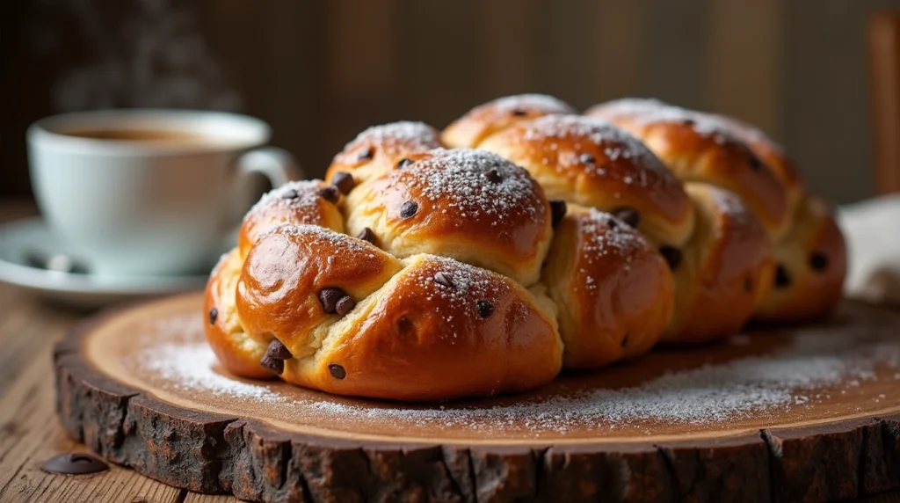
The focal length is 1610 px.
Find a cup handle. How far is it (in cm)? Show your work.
Pixel: (263, 166)
Opposite edges: (228, 207), (286, 150)
Size in pixels = sqrt((286 - 228)^2 + (207 - 150)^2) = 81 px
Physical size ≈ 3.6 cm
Depth = focal length * physical size / size in pixels = 1610 * 3.6 / 81 = 71.6 cm
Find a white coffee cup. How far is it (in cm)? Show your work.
Pixel: (148, 183)
Opposite edges: (35, 191), (300, 175)
Size in pixels = sqrt((300 - 35)^2 + (191 - 175)^2) = 265 px
Physical size ≈ 11.5 cm
Depth = focal length * physical size / size in pixels = 1610 * 11.5 / 265 = 69.9 cm
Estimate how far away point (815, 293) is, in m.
0.58
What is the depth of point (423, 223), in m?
0.48
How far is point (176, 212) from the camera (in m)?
0.69
